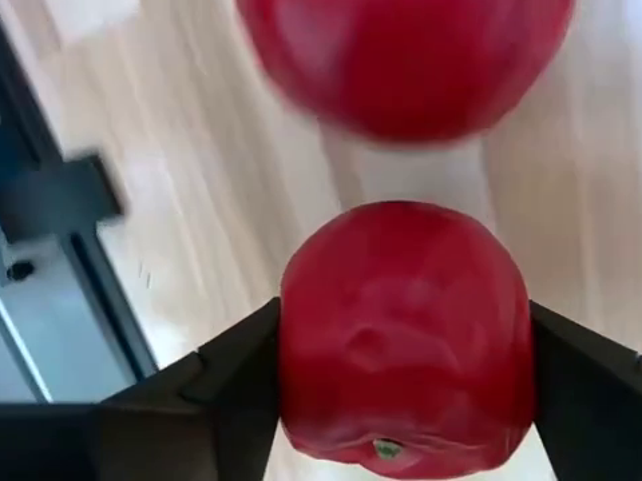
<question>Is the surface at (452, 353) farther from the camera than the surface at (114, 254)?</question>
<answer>No</answer>
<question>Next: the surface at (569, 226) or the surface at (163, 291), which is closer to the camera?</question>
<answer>The surface at (569, 226)</answer>
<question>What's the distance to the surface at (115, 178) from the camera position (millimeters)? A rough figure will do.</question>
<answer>152 millimeters</answer>
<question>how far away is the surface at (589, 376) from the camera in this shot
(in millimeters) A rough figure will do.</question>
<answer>69 millimeters</answer>
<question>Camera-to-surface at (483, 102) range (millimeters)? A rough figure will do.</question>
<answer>72 millimeters</answer>
